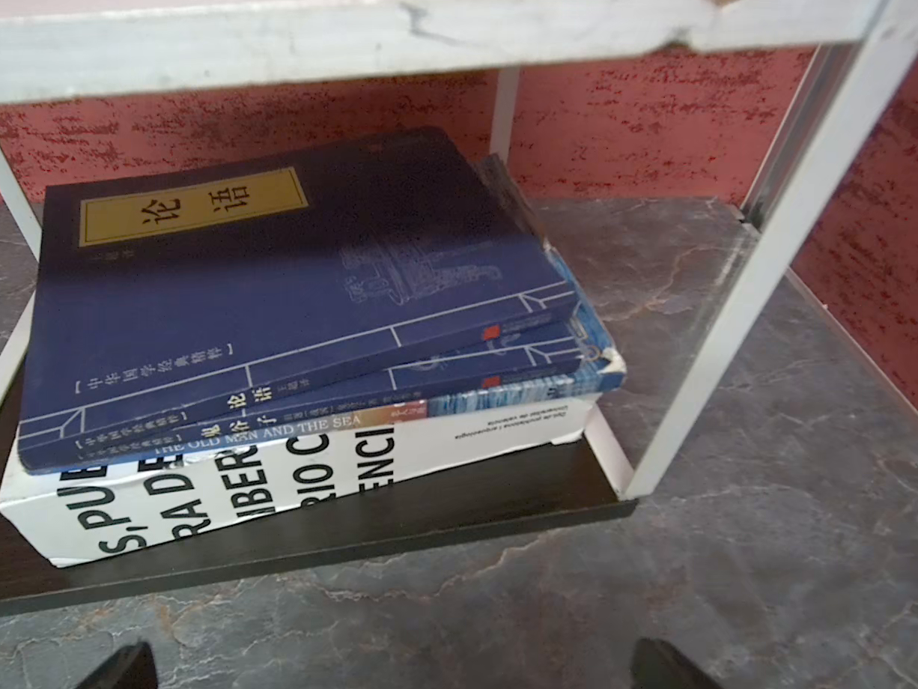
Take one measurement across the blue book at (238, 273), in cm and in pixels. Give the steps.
Real size ≈ 18.2 cm
Endpoints: (32, 333), (494, 199)
Size in the image = sqrt((494 - 32)^2 + (333 - 199)^2) = 481 px
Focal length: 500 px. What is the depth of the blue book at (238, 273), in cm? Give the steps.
Depth = focal length * real size / size in the image = 500 * 18.2 / 481 = 18.9 cm
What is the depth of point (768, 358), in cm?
27.6
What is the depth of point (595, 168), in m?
0.42
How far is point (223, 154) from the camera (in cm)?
41.6
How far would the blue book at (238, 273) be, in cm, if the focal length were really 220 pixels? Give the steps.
Depth = focal length * real size / size in the image = 220 * 18.2 / 481 = 8.3 cm
